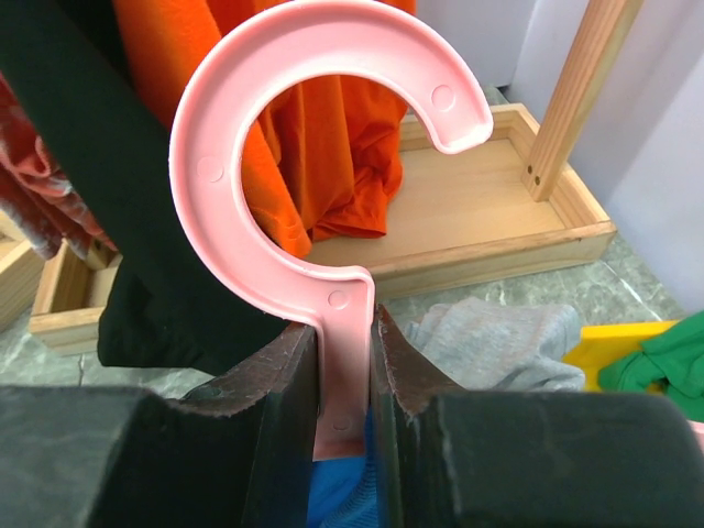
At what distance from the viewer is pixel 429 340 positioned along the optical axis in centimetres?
32.9

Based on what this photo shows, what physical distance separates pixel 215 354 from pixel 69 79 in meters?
0.203

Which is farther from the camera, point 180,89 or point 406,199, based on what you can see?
point 406,199

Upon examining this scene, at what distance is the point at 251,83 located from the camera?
9.6 cm

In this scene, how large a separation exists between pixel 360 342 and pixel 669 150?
49.8cm

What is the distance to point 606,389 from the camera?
1.245 feet

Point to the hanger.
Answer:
(220, 143)

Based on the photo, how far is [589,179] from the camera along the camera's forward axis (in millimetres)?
588

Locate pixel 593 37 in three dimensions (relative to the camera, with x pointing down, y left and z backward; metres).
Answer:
(-0.202, -0.210, -0.385)

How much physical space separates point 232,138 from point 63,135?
0.317 ft

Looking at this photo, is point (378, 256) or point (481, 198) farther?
point (481, 198)

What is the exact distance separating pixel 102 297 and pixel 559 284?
48.1cm

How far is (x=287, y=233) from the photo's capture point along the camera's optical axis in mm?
189

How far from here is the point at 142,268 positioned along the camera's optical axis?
22.5 centimetres

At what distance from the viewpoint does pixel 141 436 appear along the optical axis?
3.2 centimetres

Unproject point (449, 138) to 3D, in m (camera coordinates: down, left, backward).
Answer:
(-0.030, -0.022, -0.106)

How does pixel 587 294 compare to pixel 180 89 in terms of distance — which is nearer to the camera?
pixel 180 89

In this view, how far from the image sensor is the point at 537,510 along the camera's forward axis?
28mm
